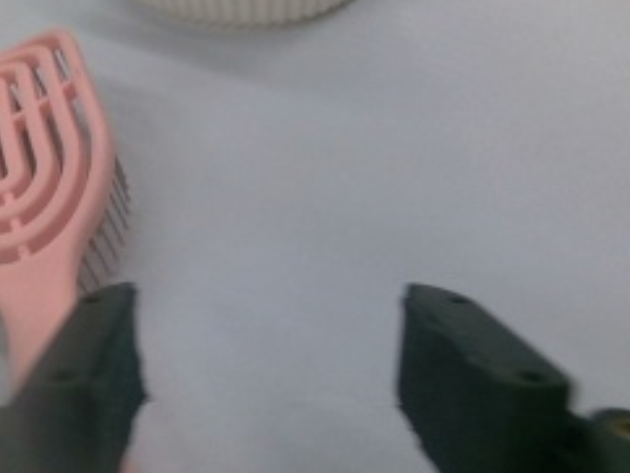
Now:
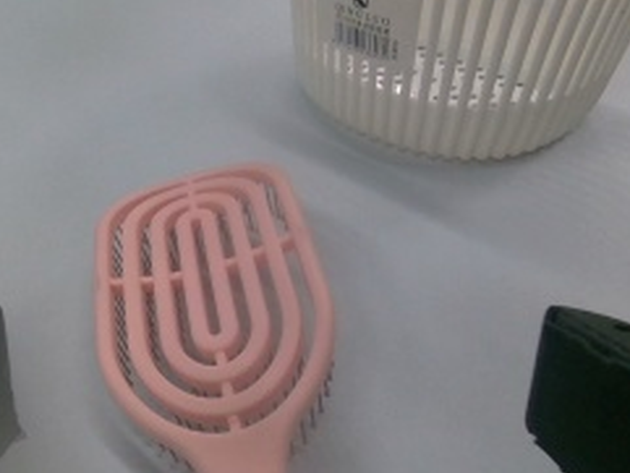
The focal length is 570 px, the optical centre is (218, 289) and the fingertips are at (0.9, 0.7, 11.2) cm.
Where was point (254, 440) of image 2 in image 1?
[44, 262]
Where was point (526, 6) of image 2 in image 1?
out of view
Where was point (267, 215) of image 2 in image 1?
[54, 71]
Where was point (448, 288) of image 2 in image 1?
[247, 135]
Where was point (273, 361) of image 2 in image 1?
[56, 191]
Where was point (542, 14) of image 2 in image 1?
out of view
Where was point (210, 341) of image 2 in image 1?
out of view
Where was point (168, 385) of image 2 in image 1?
out of view
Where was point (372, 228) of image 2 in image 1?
[178, 94]
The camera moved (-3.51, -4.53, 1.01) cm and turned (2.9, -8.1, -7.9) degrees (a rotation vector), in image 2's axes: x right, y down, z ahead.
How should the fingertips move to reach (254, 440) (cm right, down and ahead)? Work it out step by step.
Match in image 1: (44, 262)
Lens distortion: small
Without the rotation = (44, 262) rotated by (-2.9, 8.1, 7.9) degrees = (132, 274)
Parallax in y = 274 - 440 = -166 px
Pixels from centre = 274 - 289 = -15 px
Depth = (focal length * move down - pixels from centre * move ahead) / parallax = (570 * (-4.53) - (-15) * 1.01) / (-166) = (-2582.1 - (-15.15)) / (-166) = -2566.95 / (-166) = 15.5 cm
Right of the camera = (x - centre x) * depth / focal length = (254 - 218) * 15.5 / 570 = 1.0 cm
Down from the camera = (y - centre y) * depth / focal length = (440 - 289) * 15.5 / 570 = 4.1 cm
Offset = (right, down, depth) - fingertips = (1.0, 4.1, 15.5) - (0.9, 0.7, 11.2) = (0.1, 3.4, 4.3) cm
If I closed now, would that point be between the fingertips? no
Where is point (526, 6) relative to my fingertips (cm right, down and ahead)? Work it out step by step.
Match in image 1: out of view, so can't triangulate
Estimated depth: about 19.7 cm
Right of the camera: about 10.8 cm
Down from the camera: about -9.9 cm
Offset = (right, down, depth) - fingertips = (10.8, -9.9, 19.7) - (0.9, 0.7, 11.2) = (9.9, -10.6, 8.5) cm
If I closed now, would that point be between the fingertips? no
